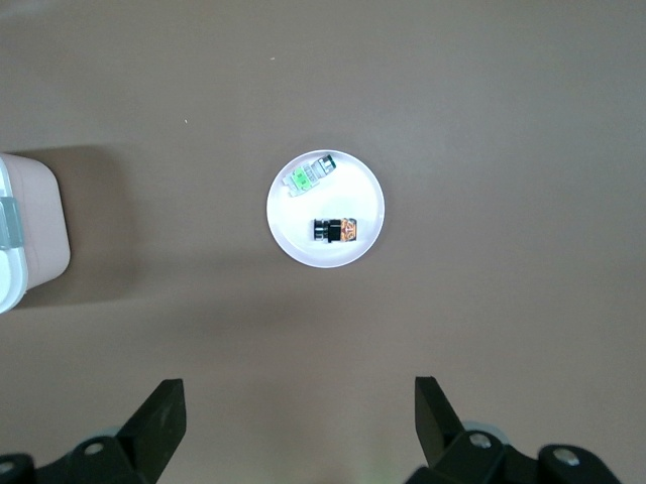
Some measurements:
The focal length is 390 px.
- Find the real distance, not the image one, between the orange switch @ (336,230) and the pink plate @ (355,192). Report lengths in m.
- about 0.068 m
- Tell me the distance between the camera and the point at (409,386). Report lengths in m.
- about 0.670 m
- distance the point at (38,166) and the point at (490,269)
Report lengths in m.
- about 0.732 m
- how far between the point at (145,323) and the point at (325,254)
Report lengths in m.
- about 0.329 m
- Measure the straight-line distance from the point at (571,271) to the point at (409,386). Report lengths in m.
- about 0.331 m
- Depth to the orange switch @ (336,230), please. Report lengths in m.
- about 0.628 m
